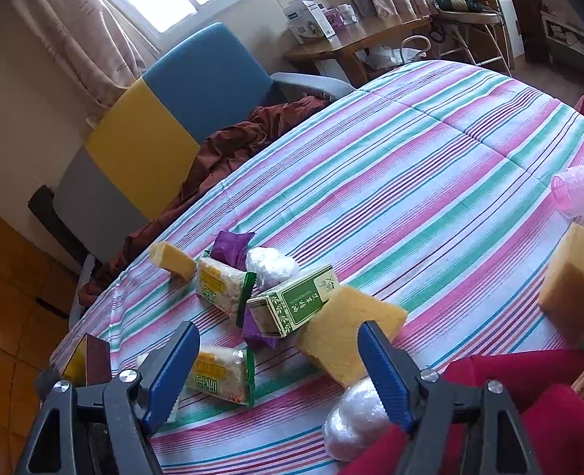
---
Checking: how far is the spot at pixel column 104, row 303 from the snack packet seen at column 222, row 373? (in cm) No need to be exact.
49 centimetres
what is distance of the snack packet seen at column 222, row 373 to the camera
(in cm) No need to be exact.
20 centimetres
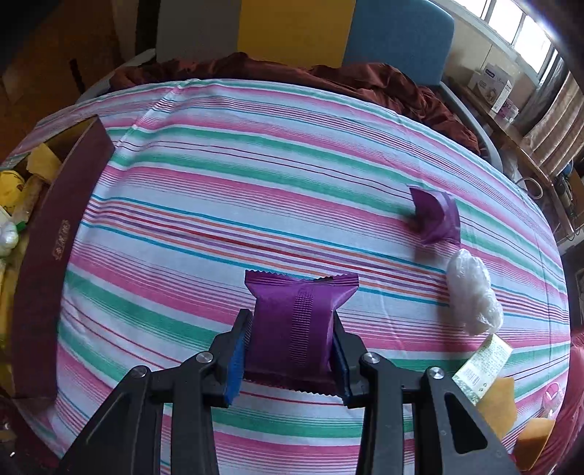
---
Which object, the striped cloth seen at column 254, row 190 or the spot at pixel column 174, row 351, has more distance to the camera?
The striped cloth seen at column 254, row 190
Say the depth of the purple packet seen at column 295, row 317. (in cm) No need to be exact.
9 centimetres
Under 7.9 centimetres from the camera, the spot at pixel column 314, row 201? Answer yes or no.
No
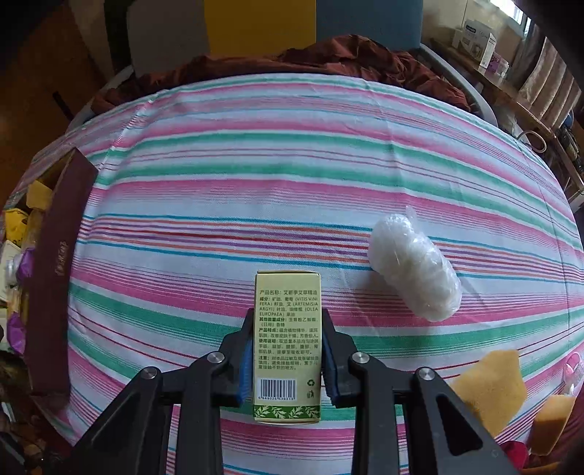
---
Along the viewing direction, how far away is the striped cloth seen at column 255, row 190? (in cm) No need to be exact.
17 centimetres
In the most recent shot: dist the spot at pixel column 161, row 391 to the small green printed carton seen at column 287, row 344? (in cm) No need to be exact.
6 centimetres
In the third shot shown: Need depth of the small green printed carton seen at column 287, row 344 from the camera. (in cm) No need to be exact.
9 centimetres
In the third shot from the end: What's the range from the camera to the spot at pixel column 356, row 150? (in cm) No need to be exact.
33 centimetres
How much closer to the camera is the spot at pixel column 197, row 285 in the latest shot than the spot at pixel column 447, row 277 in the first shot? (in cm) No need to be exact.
3 centimetres
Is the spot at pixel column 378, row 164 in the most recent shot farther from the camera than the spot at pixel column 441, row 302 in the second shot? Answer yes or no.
Yes
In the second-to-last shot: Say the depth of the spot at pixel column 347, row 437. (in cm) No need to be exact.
10 centimetres
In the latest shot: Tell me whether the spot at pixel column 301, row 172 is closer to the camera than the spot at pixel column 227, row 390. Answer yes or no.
No
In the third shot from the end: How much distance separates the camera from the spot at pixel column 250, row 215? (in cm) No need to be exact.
37 centimetres
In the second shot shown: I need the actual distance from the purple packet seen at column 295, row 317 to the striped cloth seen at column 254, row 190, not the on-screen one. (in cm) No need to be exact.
12 centimetres
